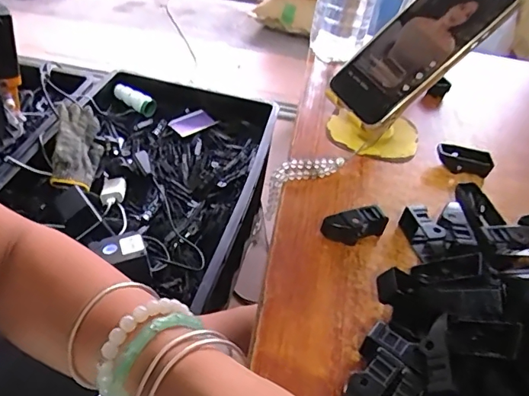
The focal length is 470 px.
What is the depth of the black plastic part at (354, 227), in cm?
37.1
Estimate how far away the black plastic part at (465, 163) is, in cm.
44.5
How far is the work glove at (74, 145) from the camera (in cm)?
88.8
